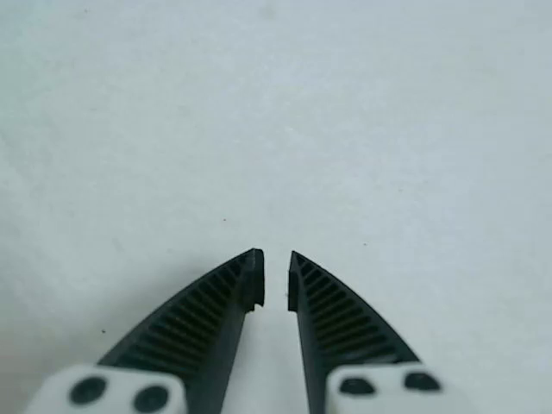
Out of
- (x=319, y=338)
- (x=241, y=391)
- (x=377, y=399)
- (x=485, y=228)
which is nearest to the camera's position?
(x=377, y=399)

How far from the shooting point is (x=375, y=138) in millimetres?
173

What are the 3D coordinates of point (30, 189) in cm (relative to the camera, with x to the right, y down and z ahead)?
(-9.7, -0.7, 14.8)

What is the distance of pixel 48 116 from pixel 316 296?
0.128m

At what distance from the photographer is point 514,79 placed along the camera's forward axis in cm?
19.0

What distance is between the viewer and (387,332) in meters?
0.094

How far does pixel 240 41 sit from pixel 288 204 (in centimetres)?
7.7

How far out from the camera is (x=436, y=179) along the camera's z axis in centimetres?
17.2

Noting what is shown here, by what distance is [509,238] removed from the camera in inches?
6.73

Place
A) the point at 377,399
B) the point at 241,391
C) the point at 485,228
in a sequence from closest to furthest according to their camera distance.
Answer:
1. the point at 377,399
2. the point at 241,391
3. the point at 485,228

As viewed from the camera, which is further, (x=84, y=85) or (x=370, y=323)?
(x=84, y=85)

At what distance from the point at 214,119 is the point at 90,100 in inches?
1.96

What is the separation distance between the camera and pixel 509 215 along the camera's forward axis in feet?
0.569

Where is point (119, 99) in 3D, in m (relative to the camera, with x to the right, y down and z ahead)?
(-0.068, -0.044, 0.160)

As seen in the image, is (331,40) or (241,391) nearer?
(241,391)

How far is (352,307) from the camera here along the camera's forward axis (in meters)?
0.103

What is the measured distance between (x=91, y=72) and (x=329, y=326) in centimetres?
14.0

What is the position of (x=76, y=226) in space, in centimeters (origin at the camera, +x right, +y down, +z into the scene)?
(-7.9, 0.7, 14.8)

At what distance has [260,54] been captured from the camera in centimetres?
17.4

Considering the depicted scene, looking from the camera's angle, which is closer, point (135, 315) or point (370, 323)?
point (370, 323)

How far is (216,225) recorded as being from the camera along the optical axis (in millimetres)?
155
